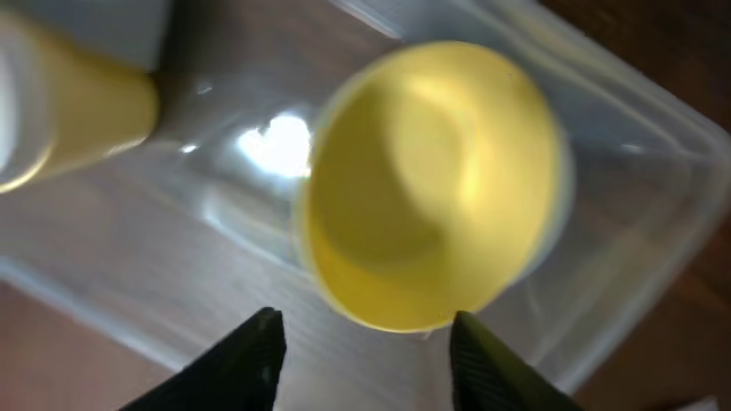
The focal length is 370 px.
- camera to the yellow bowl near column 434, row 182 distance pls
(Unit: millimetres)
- 197 mm.
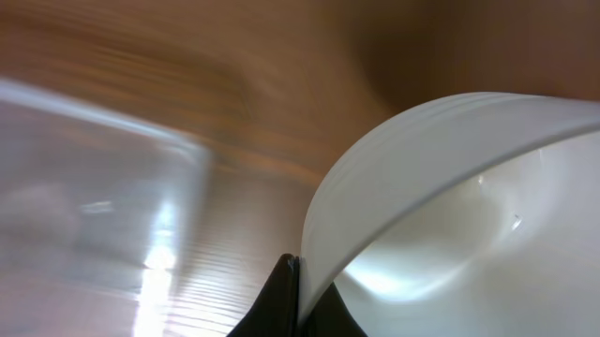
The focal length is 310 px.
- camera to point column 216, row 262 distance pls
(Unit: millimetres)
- 304 mm.
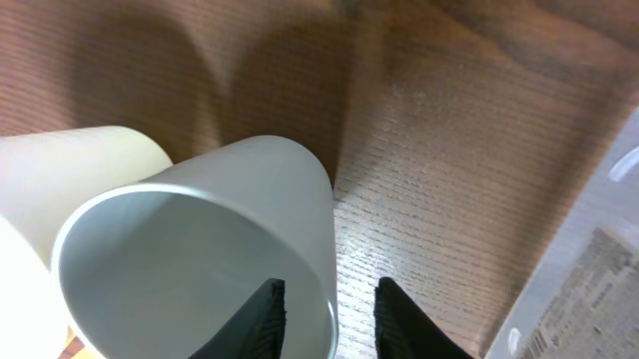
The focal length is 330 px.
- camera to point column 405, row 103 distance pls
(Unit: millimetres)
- 138 mm.
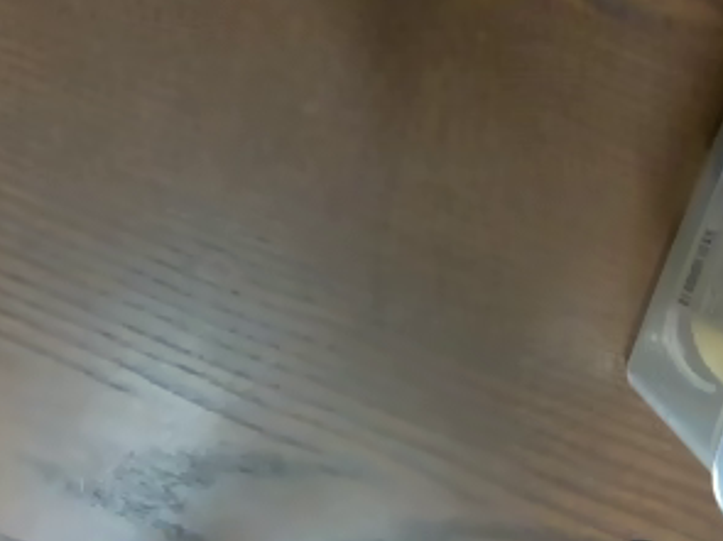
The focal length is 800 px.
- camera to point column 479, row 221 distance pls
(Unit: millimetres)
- 283 mm.
